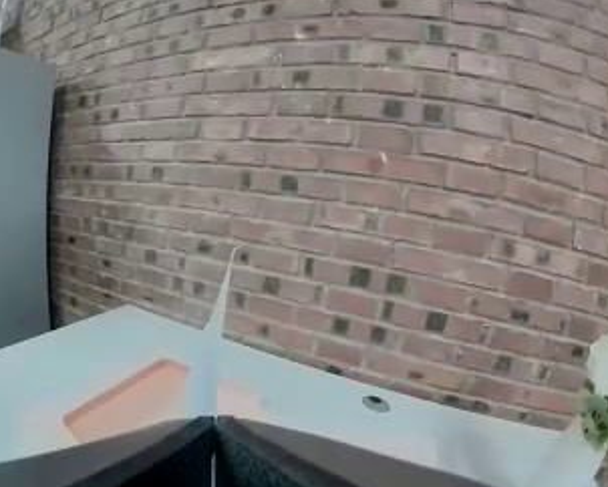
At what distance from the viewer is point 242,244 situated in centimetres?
72.0

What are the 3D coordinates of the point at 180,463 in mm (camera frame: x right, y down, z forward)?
(-31, 62, 66)

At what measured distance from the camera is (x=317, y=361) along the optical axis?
0.707 m

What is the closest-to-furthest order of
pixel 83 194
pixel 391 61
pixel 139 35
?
pixel 391 61 < pixel 139 35 < pixel 83 194

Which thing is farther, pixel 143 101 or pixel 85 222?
pixel 85 222

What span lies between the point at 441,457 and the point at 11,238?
3.990ft

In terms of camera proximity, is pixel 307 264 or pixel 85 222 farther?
pixel 85 222

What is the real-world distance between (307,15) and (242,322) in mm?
757

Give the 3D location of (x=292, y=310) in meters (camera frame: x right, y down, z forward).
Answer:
(-0.023, 0.158, 0.709)

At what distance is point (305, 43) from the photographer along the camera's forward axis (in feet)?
2.116

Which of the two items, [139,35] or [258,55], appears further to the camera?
[139,35]

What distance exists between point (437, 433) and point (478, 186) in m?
0.484

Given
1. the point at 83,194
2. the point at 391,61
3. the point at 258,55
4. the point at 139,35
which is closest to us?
the point at 391,61

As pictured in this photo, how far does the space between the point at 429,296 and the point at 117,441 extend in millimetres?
664

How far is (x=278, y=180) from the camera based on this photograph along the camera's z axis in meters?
0.688

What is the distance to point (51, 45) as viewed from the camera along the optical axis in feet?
2.638

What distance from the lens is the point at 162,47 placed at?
2.348 ft

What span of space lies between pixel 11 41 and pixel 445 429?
211.4cm

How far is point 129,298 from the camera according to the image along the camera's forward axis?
31.93 inches

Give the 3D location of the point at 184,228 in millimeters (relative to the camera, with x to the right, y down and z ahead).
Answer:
(-309, -44, 750)

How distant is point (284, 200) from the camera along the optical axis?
2.264 ft

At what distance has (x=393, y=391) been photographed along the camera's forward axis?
0.672 metres

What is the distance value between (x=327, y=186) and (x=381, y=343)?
36.4 centimetres
